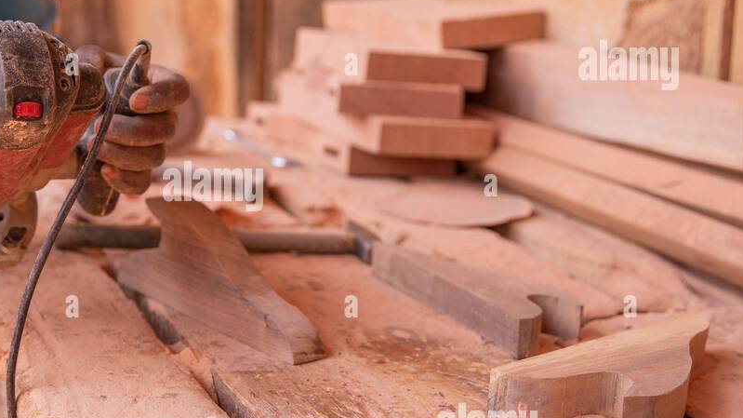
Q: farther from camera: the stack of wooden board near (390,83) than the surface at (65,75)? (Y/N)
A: Y.
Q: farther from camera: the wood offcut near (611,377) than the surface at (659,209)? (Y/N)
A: N.
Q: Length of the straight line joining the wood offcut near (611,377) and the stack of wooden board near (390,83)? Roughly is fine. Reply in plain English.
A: It comes to 1.0 meters.
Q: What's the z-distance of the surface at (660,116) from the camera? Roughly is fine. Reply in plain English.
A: 2.0 meters or so.
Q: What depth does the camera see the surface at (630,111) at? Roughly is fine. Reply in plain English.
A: The camera is 2.1 meters from the surface at (630,111).
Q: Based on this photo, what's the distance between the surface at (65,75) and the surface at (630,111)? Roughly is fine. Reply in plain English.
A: Roughly 0.9 meters.
